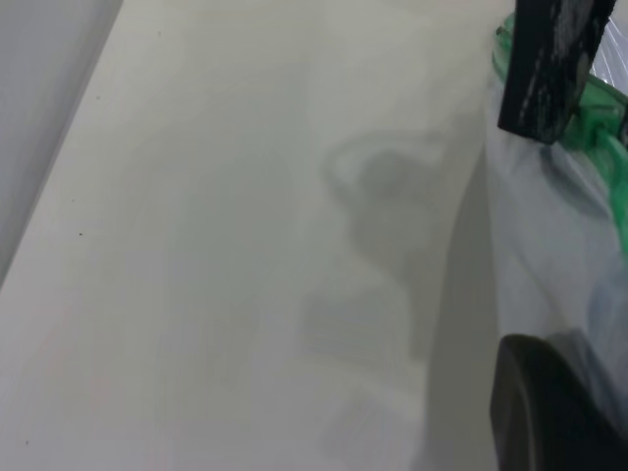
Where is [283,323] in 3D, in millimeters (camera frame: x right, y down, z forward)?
(-16, 35, 258)

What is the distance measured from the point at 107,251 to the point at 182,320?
0.183 ft

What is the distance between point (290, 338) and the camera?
25.5 cm

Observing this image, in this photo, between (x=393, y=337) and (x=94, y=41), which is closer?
(x=393, y=337)

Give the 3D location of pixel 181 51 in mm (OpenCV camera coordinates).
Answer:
(-81, -111, 352)

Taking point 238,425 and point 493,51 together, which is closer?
point 238,425

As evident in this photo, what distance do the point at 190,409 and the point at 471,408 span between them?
11.2 centimetres

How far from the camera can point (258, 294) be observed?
0.27 meters

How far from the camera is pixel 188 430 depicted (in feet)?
0.79

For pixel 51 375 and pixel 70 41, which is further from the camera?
pixel 70 41

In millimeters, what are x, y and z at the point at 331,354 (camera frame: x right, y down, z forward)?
(4, 46, 249)

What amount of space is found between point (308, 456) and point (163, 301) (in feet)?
0.31

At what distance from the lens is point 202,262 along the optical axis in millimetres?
279

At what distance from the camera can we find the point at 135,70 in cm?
35.0

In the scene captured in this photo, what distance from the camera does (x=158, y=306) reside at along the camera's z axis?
27.1 centimetres

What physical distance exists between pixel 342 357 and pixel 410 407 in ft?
0.11

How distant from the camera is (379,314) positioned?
254mm

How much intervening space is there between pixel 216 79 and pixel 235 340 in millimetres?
156

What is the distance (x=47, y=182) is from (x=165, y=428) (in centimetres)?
15.4

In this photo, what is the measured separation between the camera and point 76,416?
0.25 m

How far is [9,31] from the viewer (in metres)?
0.34
